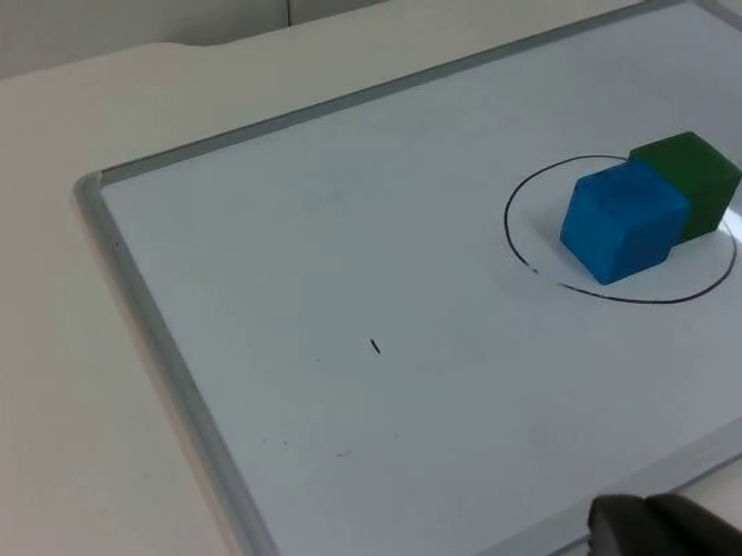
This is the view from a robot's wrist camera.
Q1. After a pan to centre the blue cube at <626, 217> that stops halfway, on which side of centre does the blue cube at <626, 217> remain, right or left?
A) right B) left
A1. A

Q2. Which side of centre, left or right, is the only one the blue cube at <626, 217> is absent from?
A) right B) left
A2. B

Q3. For a loop over y counting up from 0 in top-left-origin pixel coordinates, which is reached first, the green cube at <684, 159> or the drawn circle at <699, 264>?
A) the green cube B) the drawn circle
A3. A

Q4. Measuring distance in pixels from the image's bottom edge, which of the green cube at <684, 159> or the drawn circle at <699, 264> is closer?
A) the drawn circle B) the green cube
A4. A

Q5. To push the drawn circle at <699, 264> off the farther of the photo's left and right edges, which side of it do I poke, right or left?
A) left B) right
A5. B

